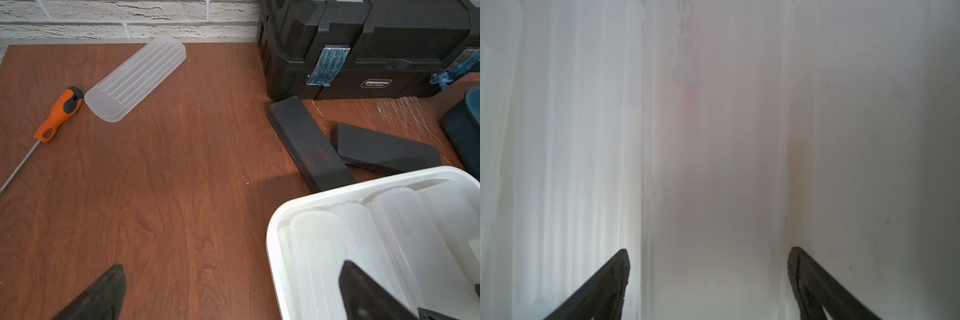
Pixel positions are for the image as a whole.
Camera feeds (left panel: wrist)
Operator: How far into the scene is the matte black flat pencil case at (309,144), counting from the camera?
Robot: About 39.0 cm.
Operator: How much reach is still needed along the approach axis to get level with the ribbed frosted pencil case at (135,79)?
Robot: About 37.1 cm.
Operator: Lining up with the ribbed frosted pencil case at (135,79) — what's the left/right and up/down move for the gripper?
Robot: 19.3 cm to the left, 0.6 cm up.
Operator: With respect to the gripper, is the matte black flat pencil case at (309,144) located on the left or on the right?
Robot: Right.
